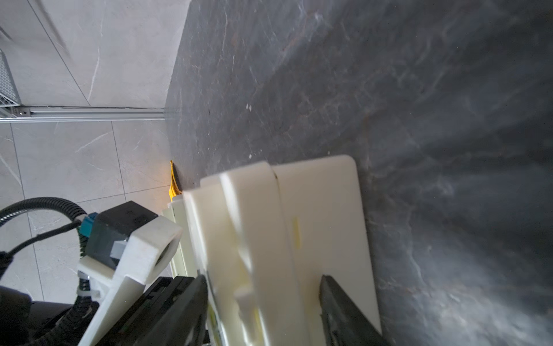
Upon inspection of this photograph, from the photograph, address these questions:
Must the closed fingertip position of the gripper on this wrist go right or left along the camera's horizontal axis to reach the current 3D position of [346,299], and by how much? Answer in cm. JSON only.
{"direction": "right", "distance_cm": 2.9}

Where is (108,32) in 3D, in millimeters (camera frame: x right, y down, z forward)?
(-323, -264, 389)

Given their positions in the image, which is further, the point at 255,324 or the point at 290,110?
the point at 290,110

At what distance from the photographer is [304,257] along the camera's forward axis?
9.1 cm

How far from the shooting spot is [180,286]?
0.18 meters

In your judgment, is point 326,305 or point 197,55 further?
point 197,55

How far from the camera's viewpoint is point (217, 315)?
90 millimetres

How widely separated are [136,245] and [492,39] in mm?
189

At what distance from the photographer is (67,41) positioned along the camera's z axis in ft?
1.29

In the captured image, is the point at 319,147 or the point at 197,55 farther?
the point at 197,55

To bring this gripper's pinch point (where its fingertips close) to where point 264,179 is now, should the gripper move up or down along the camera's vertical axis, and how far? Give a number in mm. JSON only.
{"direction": "up", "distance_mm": 48}

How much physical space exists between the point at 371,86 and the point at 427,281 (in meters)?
0.10

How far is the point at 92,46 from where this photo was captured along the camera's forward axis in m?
0.42

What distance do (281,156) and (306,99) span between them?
0.184 ft

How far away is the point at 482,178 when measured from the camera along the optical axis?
8.0cm

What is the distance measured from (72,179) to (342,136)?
0.90 m

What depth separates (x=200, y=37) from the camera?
1.051ft

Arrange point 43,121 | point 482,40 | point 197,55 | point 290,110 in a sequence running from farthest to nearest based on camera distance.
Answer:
1. point 43,121
2. point 197,55
3. point 290,110
4. point 482,40

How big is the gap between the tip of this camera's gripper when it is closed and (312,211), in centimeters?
3.9

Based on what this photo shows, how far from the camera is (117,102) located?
2.230ft

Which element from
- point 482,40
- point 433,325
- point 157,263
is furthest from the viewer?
point 157,263

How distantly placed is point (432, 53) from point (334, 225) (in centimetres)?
8.7

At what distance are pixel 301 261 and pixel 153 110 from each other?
0.88 m

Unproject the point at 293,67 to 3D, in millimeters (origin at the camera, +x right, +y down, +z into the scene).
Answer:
(20, -80, 158)

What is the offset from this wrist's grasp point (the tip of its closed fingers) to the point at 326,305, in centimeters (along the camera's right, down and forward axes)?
(2.4, 0.3, -1.1)

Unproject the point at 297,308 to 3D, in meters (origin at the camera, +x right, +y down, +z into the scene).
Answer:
(0.013, 0.055, 0.085)

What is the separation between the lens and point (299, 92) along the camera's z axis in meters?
0.16
